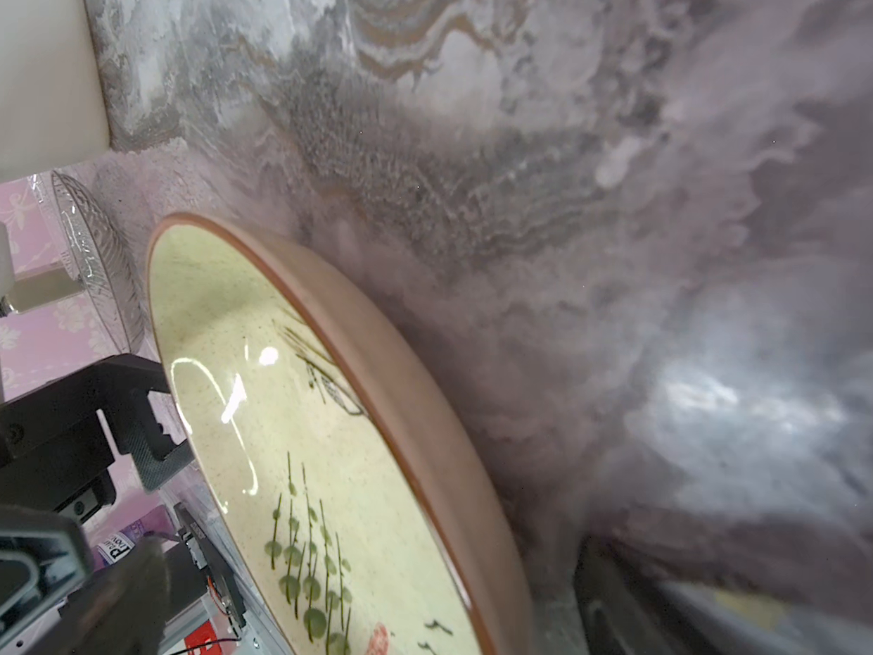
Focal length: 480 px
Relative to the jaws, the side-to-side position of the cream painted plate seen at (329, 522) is 0.014m to the left.
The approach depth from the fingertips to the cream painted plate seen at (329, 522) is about 0.068m.
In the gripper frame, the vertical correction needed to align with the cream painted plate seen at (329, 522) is 0.072m down.
